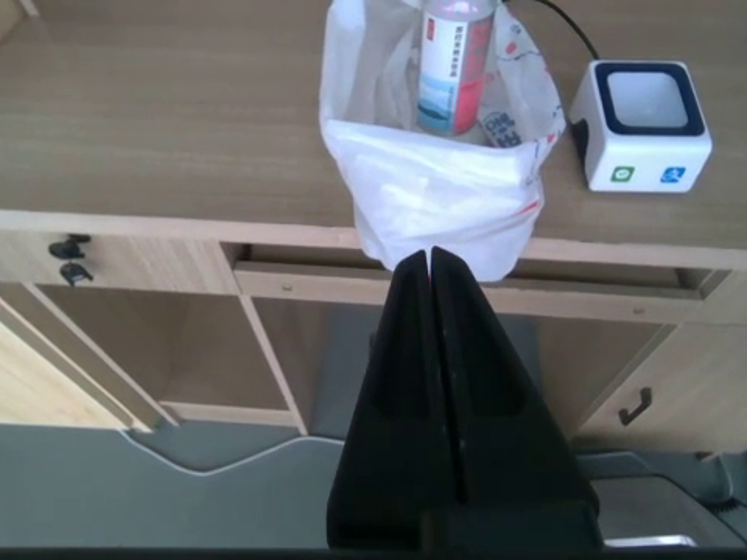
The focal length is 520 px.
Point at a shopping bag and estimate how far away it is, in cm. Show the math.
Position in the image: (424, 185)
Edges: (322, 132), (551, 147)
Size in pixels = sqrt((551 - 322)^2 + (147 - 132)^2) = 229 px
Actual size ≈ 17.2 cm
Depth = focal length * actual size / size in pixels = 520 * 17.2 / 229 = 39.1 cm
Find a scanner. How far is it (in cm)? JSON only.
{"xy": [645, 126], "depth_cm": 45.0}
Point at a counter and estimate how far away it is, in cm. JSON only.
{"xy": [114, 140], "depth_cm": 52.7}
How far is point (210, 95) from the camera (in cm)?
56.7
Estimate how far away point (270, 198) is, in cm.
48.0
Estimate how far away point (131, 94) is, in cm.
56.9
